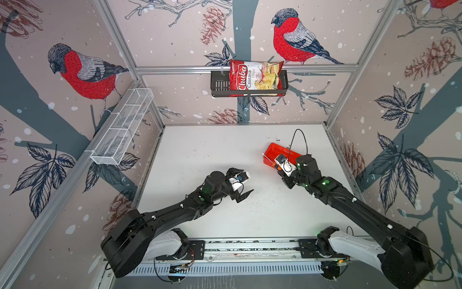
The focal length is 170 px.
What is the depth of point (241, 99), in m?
1.134
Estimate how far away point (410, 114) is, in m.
0.669
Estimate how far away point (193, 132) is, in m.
1.217
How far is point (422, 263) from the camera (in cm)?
40.9
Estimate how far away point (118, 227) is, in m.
0.440
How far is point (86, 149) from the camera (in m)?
0.645
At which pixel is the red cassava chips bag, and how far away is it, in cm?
(243, 75), 89.2 cm
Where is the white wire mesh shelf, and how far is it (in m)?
(121, 125), 0.798 m
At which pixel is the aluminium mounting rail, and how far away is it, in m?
(265, 249), 0.757 m
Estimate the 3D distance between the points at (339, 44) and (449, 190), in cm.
73.2
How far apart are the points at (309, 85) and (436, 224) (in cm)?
80.1
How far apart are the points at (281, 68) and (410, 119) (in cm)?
56.5
